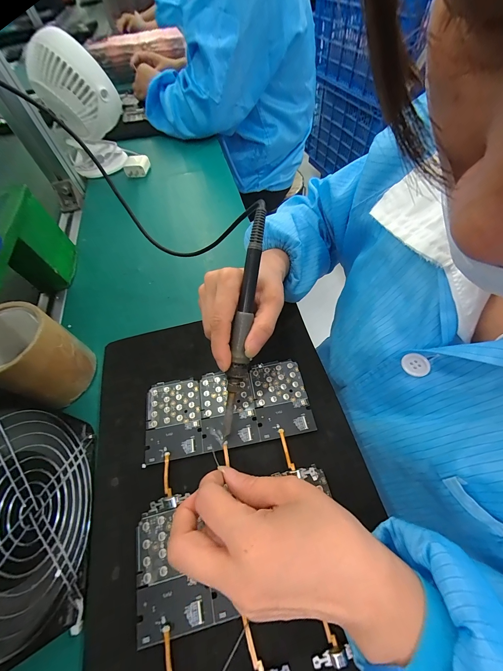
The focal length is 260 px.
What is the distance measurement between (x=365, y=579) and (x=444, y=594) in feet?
0.118

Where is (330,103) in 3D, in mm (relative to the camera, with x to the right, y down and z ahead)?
(375, -1099, 1225)

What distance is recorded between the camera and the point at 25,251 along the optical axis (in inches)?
12.81

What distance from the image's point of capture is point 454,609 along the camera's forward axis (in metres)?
0.122

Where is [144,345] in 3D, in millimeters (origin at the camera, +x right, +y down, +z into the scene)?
(-133, 13, 320)

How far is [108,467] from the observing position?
0.247m

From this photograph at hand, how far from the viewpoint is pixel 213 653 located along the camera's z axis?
17.7 cm

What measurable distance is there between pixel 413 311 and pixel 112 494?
307 mm

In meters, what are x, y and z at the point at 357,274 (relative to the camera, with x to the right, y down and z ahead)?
(0.110, -0.063, 0.267)

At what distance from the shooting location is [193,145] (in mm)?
599

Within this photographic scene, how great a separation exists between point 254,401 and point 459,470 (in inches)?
6.61

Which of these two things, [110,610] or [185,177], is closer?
[110,610]

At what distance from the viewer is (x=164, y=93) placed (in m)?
0.577

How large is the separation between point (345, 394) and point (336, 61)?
150.9 centimetres

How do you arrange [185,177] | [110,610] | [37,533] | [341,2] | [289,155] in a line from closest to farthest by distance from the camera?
[37,533], [110,610], [185,177], [289,155], [341,2]

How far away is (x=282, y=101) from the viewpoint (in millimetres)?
618

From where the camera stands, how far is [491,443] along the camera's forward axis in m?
0.159

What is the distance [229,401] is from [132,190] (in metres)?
0.514

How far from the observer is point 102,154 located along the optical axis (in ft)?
1.794

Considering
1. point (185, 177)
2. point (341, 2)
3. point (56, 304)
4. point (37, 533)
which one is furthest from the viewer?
point (341, 2)

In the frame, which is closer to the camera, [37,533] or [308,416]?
[37,533]

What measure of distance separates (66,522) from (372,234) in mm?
367

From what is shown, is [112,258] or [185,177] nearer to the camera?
[112,258]
